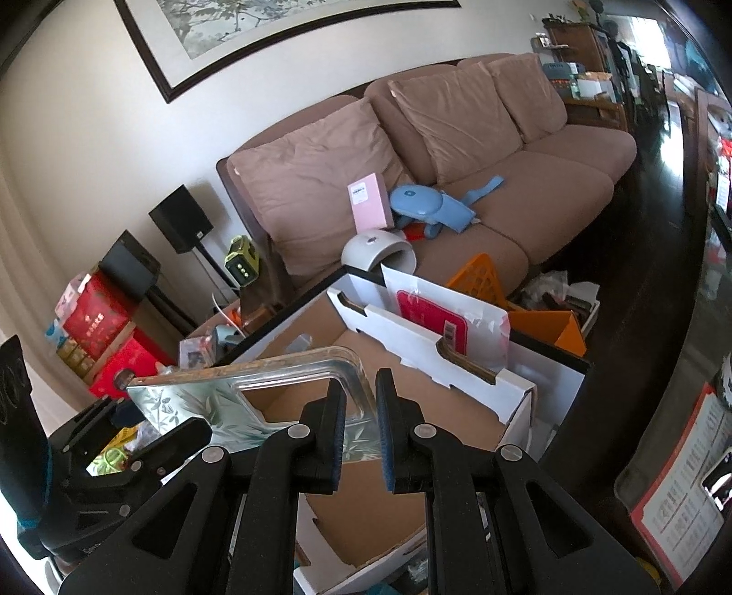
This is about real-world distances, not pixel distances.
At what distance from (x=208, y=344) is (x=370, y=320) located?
73.7 cm

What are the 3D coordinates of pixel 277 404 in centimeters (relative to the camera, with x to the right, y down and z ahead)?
(-9.7, 12.0, 31.3)

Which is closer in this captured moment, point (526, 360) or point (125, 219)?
point (526, 360)

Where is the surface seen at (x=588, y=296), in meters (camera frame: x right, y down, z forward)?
(0.738, -0.024, 0.685)

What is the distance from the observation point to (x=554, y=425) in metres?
0.20

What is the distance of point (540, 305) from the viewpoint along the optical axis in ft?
2.54

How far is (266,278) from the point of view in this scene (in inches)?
25.48

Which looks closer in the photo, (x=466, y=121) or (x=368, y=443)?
(x=368, y=443)

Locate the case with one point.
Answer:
(255, 402)

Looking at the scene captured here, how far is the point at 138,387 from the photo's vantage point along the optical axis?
0.13 m

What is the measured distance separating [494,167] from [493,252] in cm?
53.9

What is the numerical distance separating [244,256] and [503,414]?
2.040ft

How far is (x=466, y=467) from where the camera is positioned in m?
0.06

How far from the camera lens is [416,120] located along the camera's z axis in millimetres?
917

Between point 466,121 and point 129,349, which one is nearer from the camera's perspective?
point 129,349

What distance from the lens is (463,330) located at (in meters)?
0.23

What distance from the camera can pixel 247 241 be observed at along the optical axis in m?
0.71

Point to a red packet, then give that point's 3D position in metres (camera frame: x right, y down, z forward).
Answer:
(429,316), at (0.068, 0.012, 0.263)

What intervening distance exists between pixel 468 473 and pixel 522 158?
1.25 metres
